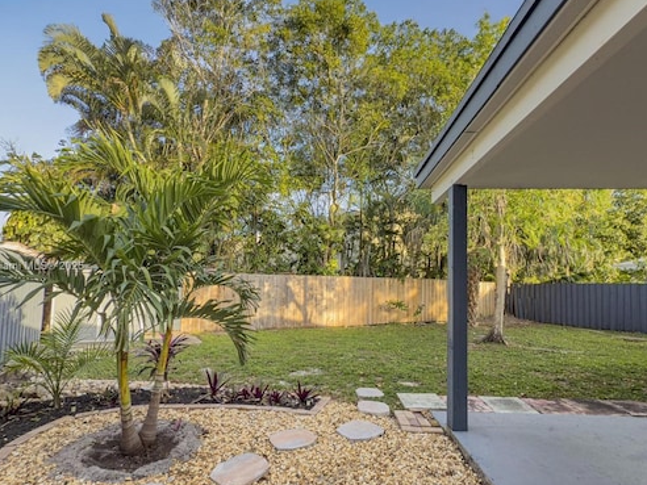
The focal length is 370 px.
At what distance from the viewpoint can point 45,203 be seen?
2187 mm

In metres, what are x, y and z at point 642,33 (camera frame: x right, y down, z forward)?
(1.22, -0.79, 1.43)

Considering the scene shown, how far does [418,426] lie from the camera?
10.00 ft

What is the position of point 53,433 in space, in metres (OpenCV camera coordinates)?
(-2.06, 1.46, 2.81)

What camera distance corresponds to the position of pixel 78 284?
2.41 meters

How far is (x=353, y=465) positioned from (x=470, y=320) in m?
8.92

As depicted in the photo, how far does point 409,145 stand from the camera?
1267 cm

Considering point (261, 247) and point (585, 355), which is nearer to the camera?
point (585, 355)

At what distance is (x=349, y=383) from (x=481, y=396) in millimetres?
1547

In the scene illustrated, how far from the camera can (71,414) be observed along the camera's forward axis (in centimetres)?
318

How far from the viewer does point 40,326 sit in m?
5.96

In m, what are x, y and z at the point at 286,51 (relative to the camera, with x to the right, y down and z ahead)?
(-1.12, -5.82, 11.85)

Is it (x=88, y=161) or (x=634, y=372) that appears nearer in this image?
(x=88, y=161)

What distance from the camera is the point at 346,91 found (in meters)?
12.0

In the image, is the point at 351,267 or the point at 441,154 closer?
the point at 441,154

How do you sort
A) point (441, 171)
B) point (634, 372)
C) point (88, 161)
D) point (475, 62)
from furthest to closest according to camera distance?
point (475, 62)
point (634, 372)
point (441, 171)
point (88, 161)

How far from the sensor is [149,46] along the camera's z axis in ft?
36.5

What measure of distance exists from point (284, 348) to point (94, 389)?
3.42m

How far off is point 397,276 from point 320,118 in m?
5.81

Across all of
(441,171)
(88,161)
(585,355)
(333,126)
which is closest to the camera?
(88,161)

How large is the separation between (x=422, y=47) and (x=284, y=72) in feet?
13.9

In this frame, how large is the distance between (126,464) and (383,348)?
5.37 metres

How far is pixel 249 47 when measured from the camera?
11.2 m
